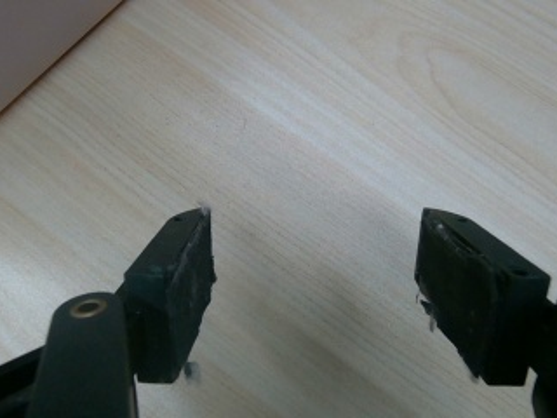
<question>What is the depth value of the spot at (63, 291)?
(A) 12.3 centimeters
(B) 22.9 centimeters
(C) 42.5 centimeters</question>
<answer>A</answer>
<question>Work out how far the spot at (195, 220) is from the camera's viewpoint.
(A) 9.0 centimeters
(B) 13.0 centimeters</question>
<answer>A</answer>
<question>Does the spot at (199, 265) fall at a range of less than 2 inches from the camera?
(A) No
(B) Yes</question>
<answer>A</answer>
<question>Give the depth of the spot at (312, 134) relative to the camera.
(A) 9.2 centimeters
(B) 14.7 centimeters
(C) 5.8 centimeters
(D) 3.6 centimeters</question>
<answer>B</answer>
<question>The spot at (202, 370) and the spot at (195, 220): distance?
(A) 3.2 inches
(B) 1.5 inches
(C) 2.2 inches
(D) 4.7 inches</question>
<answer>C</answer>
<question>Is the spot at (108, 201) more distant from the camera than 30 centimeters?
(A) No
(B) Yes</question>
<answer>A</answer>
